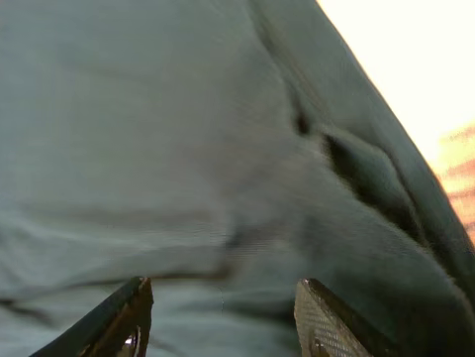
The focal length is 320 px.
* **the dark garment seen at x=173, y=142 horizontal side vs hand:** left
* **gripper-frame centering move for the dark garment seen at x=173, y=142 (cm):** left: 2.3, up: 2.5
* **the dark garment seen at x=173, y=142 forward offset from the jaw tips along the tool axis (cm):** 6.8
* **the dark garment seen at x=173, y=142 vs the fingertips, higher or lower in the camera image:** higher
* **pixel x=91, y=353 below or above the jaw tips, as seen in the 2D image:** below
